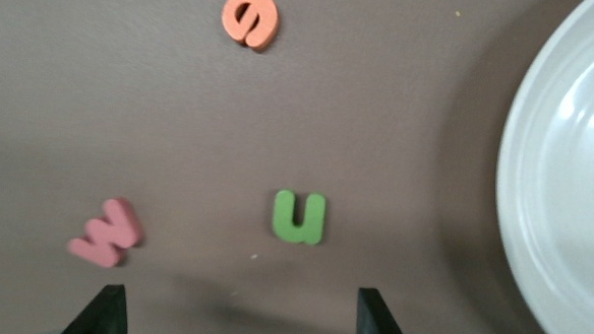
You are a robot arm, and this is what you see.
The plate at column 545, row 171 sideways from the fingers: how far?
128 millimetres right
Vertical offset of the plate at column 545, row 171 w.r.t. gripper axis, tool frame.
52 millimetres up
Please estimate how far the plate at column 545, row 171 lies ahead of the gripper tips along its pointing axis.
7 millimetres
